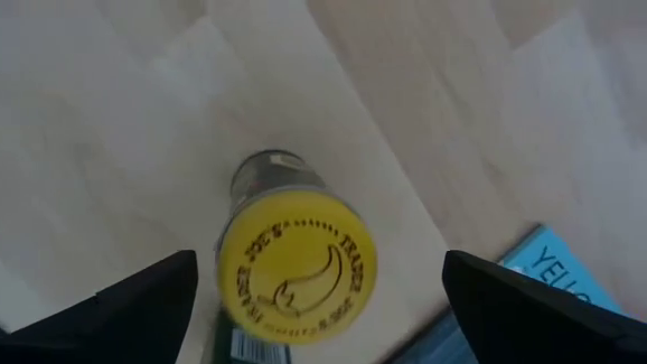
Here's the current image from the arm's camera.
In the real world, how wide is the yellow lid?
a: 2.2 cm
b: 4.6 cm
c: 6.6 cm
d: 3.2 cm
b: 4.6 cm
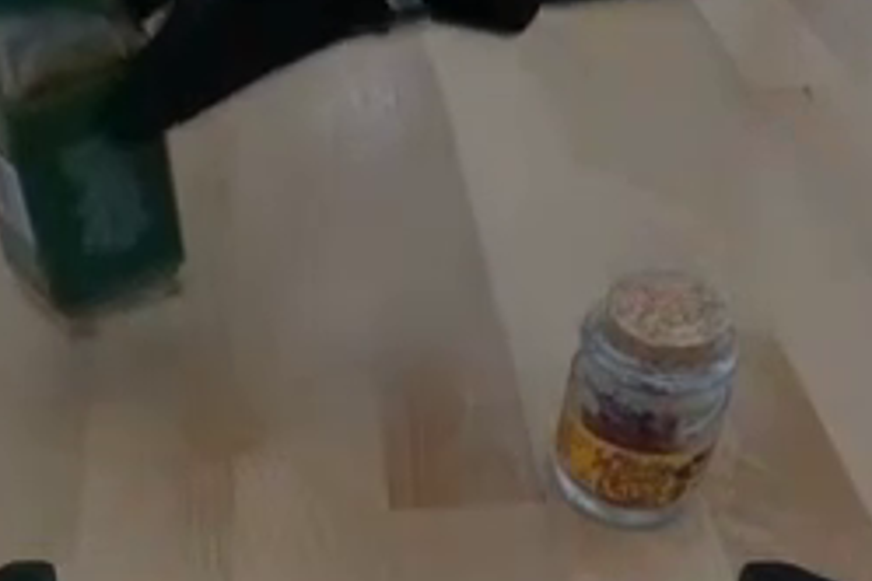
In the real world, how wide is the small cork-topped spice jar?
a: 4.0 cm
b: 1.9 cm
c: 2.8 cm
a: 4.0 cm
